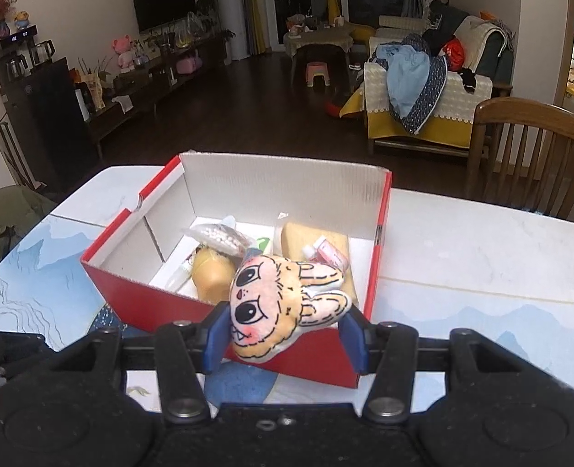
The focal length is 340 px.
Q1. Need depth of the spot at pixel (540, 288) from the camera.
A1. approximately 33.8 cm

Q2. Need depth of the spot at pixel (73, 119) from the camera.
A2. approximately 199.5 cm

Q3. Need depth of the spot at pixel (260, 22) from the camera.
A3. approximately 409.1 cm

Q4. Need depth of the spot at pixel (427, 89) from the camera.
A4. approximately 147.0 cm

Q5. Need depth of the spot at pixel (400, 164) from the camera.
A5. approximately 186.8 cm

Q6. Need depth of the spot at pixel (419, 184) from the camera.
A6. approximately 171.5 cm

